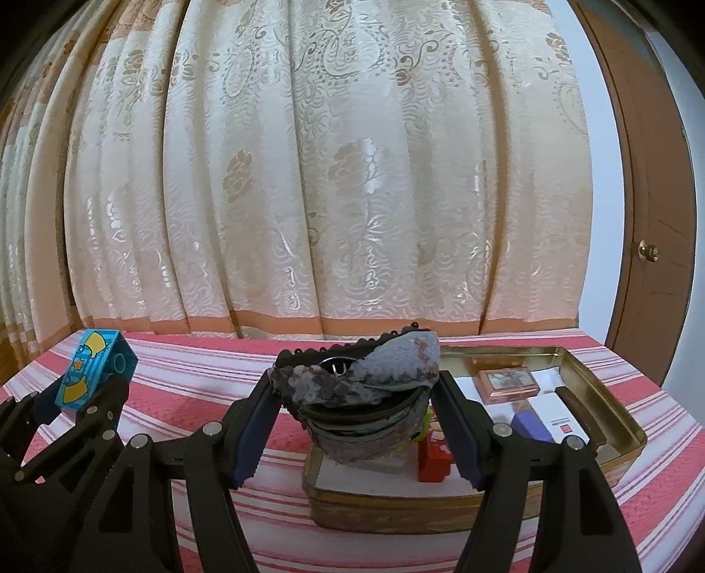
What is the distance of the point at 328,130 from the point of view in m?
0.33

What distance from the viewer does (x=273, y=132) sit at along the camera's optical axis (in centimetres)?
31.3

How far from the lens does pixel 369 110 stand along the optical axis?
30.9 centimetres

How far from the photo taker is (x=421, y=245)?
0.40m

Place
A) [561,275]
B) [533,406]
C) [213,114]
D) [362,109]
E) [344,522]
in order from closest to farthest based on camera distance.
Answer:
1. [344,522]
2. [533,406]
3. [362,109]
4. [213,114]
5. [561,275]

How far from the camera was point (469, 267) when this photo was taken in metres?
0.40

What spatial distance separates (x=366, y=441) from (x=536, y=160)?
469mm

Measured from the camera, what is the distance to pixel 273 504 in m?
0.15

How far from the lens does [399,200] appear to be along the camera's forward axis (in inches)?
14.18

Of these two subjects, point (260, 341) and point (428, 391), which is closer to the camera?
point (428, 391)

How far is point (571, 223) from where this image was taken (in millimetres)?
360

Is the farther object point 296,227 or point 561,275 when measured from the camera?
point 561,275

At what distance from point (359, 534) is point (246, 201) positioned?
1.387 feet

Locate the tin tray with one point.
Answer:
(617, 423)

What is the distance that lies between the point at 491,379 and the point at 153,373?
17.61 inches

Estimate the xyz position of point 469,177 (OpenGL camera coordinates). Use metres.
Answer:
(0.169, 0.187, -0.345)

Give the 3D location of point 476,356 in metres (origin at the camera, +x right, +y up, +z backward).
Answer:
(0.147, -0.065, -0.302)

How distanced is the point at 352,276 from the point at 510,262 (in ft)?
0.84
